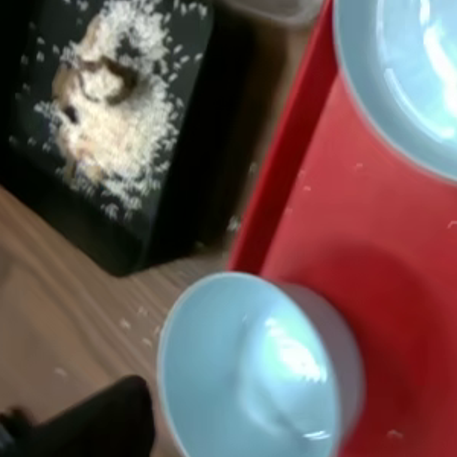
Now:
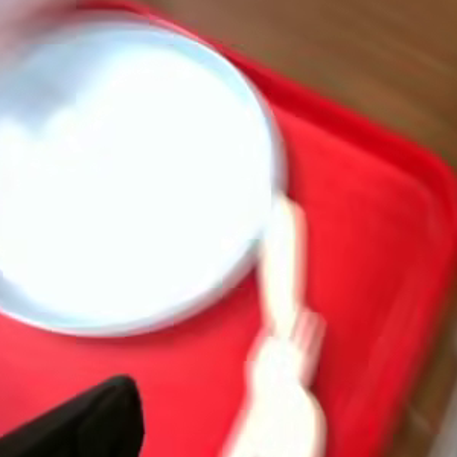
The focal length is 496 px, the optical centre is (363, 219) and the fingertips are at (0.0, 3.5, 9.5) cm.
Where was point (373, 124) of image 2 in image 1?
out of view
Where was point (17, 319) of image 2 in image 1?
[424, 170]
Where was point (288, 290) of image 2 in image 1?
out of view
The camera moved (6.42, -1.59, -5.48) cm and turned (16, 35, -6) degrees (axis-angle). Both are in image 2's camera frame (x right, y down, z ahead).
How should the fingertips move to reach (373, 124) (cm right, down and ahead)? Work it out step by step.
Same point in image 1: out of view, so can't triangulate
Estimated depth ≈ 31.5 cm
Right of the camera = (x - centre x) * depth / focal length = (373 - 363) * 31.5 / 496 = 0.6 cm
Down from the camera = (y - centre y) * depth / focal length = (124 - 219) * 31.5 / 496 = -6.0 cm
Offset = (right, down, depth) - fingertips = (0.6, -6.0, 31.5) - (0.0, 3.5, 9.5) = (0.6, -9.5, 22.0) cm
Is that point where the fingertips would close? no
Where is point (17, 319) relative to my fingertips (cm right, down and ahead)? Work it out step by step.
Same point in image 1: (424, 170)
Lens distortion: too large to triangulate
Estimated depth ≈ 25.5 cm
Right of the camera ≈ -18.0 cm
Down from the camera ≈ 5.2 cm
Offset = (right, down, depth) - fingertips = (-18.0, 5.2, 25.5) - (0.0, 3.5, 9.5) = (-18.0, 1.7, 16.0) cm
Is that point where the fingertips would close? no
